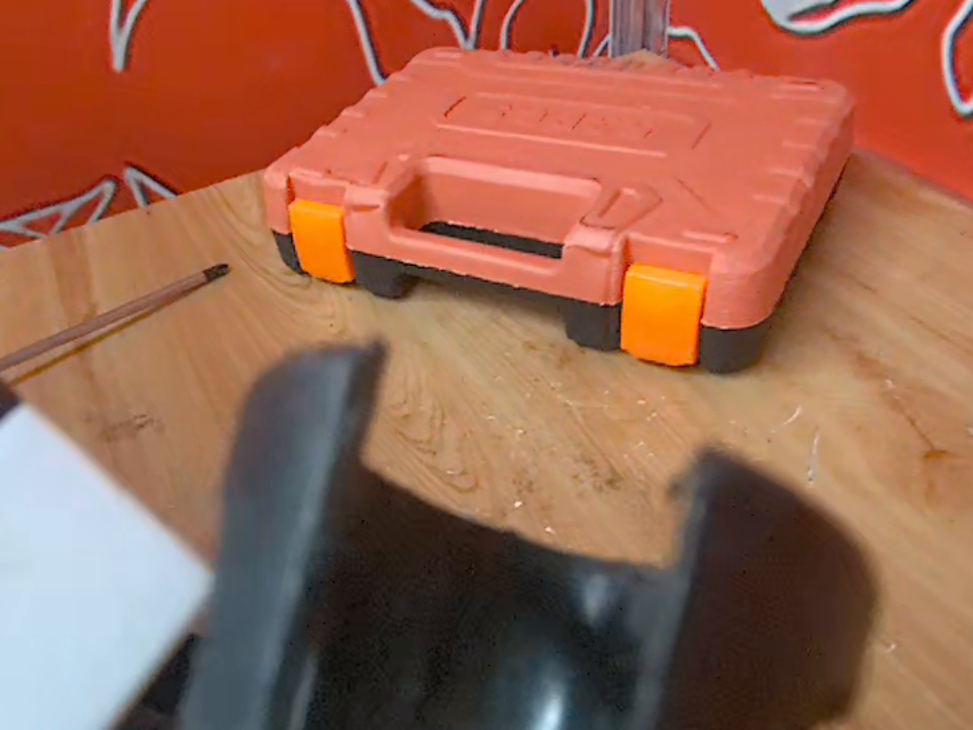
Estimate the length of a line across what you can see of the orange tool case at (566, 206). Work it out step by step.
Actual size ≈ 27.6 cm
Edge pixels: (263, 179), (811, 229)
Size in pixels = √((811 - 263)² + (229 - 179)²) = 550 px
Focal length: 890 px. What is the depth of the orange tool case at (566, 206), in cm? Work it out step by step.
Depth = focal length × actual size / size in pixels = 890 × 27.6 / 550 = 44.7 cm
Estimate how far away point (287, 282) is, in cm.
50.9
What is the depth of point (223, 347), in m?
0.469
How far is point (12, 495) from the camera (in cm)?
7.3
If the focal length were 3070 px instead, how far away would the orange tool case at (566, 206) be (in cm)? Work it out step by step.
Depth = focal length × actual size / size in pixels = 3070 × 27.6 / 550 = 154.1 cm
